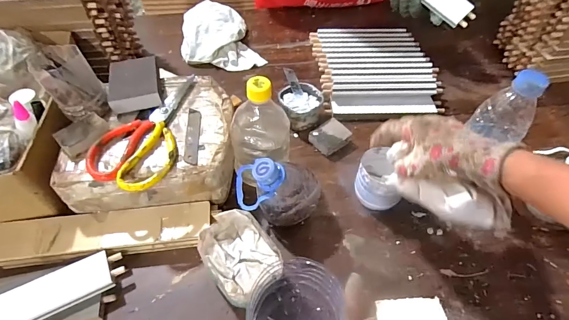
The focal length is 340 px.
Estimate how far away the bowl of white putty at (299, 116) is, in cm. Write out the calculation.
Edge pixels: (301, 82), (301, 131)
True size ≈ 8.9 cm
Size in pixels = 131 - 82 = 49 px
Depth = focal length * true size / size in pixels = 340 * 8.9 / 49 = 61.8 cm
